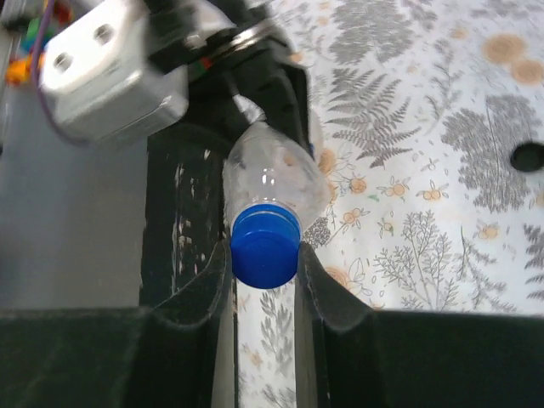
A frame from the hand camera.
Estimate the camera's range to the blue cap near (x=264, y=253). (in mm)
=> 131 millimeters.
The surface at (x=476, y=194) or the surface at (x=168, y=208): which one is nearer the camera?
=> The surface at (x=476, y=194).
Please report the distance between the lens and the surface at (x=294, y=226). (in mm)
=> 144 millimeters.
Guess how far the surface at (x=346, y=15) is from the lens. (in mm)
=> 465 millimeters.
Would you say the surface at (x=422, y=266) lies more than 400 millimeters from where the camera is? Return a boolean.
=> False
Is the surface at (x=268, y=341) more in the foreground than the surface at (x=376, y=28)? Return a boolean.
=> True
What is the distance between the surface at (x=294, y=226) and the blue cap near (x=264, y=253), measured point to point (mm)?
=> 21 millimeters.
